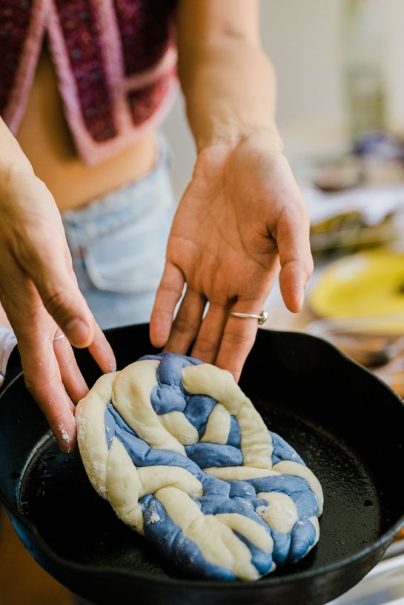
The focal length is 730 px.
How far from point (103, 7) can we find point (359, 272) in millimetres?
763

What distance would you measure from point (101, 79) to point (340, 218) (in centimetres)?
72

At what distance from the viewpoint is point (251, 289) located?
0.81 m

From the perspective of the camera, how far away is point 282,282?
70 cm

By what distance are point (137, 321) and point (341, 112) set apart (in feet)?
6.59

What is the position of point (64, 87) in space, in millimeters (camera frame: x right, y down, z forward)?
(-187, -293, 997)

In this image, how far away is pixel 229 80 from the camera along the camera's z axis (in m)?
0.99

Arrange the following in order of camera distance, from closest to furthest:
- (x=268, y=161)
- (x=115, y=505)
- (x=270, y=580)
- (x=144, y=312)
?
(x=270, y=580) → (x=115, y=505) → (x=268, y=161) → (x=144, y=312)

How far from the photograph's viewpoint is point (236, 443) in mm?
708

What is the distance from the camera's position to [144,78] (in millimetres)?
1088

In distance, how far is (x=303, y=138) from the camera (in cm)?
234

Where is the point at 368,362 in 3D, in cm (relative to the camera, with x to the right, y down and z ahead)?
(26, 9, 115)

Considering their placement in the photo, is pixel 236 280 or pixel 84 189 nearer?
pixel 236 280

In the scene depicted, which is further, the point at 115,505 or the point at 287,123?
the point at 287,123

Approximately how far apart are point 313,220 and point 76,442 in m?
1.10

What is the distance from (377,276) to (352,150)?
2.38 feet

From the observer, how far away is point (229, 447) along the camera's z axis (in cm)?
69

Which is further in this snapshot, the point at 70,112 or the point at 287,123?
the point at 287,123

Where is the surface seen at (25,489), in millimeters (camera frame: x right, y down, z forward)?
(-170, 181, 693)

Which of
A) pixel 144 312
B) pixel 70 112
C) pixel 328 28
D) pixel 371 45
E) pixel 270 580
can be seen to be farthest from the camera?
pixel 328 28

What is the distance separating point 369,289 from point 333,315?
0.14 meters

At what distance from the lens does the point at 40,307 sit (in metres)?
0.64

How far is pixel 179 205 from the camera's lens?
88 centimetres
